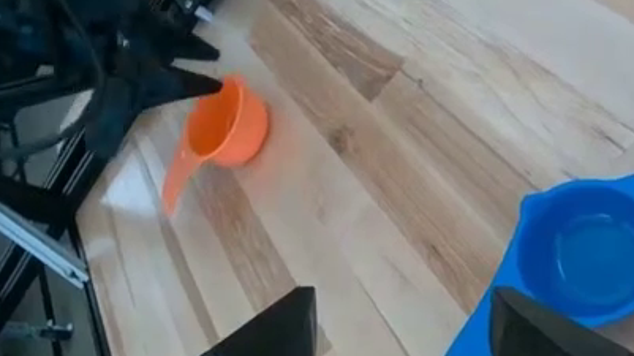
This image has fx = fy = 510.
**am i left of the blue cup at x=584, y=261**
Yes

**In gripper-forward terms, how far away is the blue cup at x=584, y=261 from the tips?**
Approximately 5.4 inches

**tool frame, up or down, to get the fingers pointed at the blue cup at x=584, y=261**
Down

